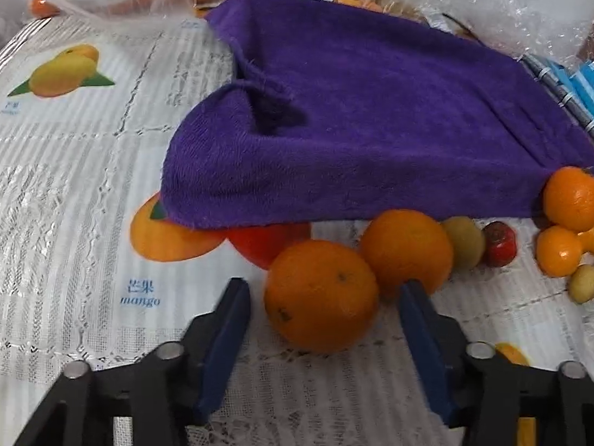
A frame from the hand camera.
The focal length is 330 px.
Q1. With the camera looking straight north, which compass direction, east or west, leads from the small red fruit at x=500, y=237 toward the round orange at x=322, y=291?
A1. west

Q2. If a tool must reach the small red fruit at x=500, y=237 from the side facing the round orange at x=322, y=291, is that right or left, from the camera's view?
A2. left

